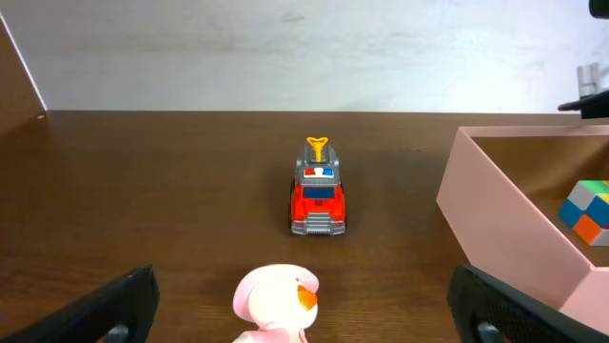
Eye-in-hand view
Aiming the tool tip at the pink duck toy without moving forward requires 0.021 m to the left and 0.113 m down.
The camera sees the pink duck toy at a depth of 0.229 m.
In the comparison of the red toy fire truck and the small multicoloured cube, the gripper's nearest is the red toy fire truck.
